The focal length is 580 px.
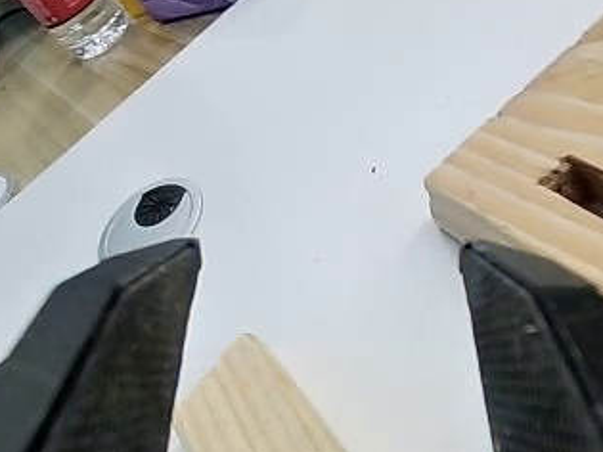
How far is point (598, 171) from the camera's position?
16.2 centimetres

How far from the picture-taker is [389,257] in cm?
20.8

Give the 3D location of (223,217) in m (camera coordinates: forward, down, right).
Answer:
(0.263, -0.004, -0.035)

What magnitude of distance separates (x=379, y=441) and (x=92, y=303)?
0.120 meters

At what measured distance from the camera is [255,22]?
367mm

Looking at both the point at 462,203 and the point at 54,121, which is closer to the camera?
the point at 462,203

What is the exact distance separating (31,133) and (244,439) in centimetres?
35.9

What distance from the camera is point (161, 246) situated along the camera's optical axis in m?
0.092

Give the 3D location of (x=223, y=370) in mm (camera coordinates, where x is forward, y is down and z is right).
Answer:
(199, 49, -26)

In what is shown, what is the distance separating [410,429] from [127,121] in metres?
0.270

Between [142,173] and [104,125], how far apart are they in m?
0.078

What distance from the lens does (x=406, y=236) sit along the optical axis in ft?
0.689

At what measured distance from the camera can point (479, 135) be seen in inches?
7.53

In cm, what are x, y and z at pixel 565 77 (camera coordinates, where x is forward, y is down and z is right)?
(18.8, -4.9, 8.7)

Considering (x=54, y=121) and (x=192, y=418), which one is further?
(x=54, y=121)

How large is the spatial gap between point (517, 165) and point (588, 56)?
0.164 feet

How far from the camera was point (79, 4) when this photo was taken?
47.0 cm

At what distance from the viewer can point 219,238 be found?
256mm

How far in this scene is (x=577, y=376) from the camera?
62 mm

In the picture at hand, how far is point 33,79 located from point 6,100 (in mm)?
29
